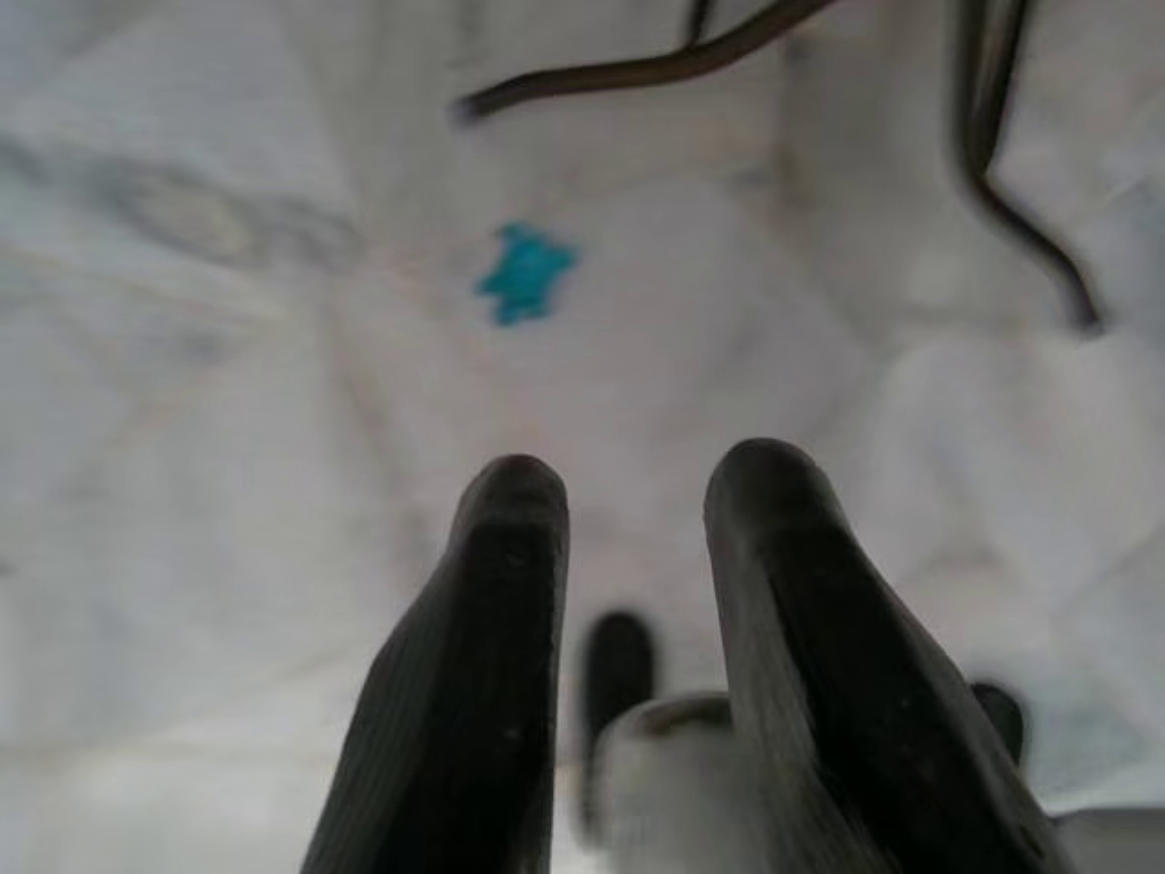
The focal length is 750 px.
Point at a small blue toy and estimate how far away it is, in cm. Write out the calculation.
Location: (523, 281)
Edge pixels: (498, 325), (543, 233)
Apparent size = sqrt((543 - 498)**2 + (325 - 233)**2) = 102 px
True size ~ 9.7 cm
Distance = focal length * true size / apparent size = 750 * 9.7 / 102 = 71.3 cm
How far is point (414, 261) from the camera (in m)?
0.676
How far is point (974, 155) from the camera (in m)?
0.500
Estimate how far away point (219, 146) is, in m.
0.732
